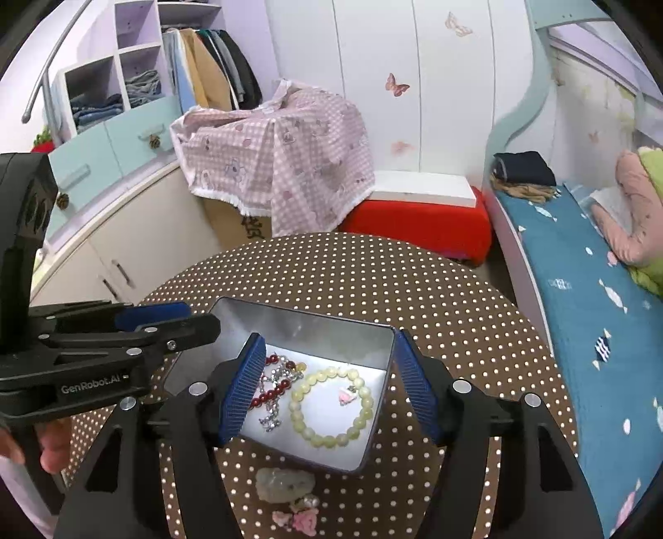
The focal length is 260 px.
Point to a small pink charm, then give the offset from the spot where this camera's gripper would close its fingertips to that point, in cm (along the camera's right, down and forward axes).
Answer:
(347,396), offset (1.5, 5.9, 5.9)

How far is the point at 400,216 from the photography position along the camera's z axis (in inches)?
45.07

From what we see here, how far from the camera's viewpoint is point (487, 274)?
1.21m

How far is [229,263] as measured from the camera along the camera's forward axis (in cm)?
35.4

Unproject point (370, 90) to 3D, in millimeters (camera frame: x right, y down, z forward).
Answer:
(231, -976, 1076)

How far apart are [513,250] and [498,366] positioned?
86.5 centimetres

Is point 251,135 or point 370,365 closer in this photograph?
point 370,365

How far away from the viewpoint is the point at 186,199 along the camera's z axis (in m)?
0.88

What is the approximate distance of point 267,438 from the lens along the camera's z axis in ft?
0.55

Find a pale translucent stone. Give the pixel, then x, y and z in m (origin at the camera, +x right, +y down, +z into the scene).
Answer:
(284,483), at (-0.031, 0.152, 0.140)

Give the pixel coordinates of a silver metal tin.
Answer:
(315, 328)

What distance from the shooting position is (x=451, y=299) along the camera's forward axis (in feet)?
0.82

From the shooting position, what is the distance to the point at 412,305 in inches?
9.94

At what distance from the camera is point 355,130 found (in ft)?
3.52

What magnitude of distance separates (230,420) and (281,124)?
78.4cm

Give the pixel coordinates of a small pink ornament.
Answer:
(301, 518)

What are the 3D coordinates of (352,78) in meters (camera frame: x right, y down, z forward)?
(0.137, -1.033, 1.051)

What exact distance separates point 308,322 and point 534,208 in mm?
1212

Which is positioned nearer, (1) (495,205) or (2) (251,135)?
(2) (251,135)

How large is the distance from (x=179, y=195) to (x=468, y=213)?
124.3 cm

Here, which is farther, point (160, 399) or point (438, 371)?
point (160, 399)
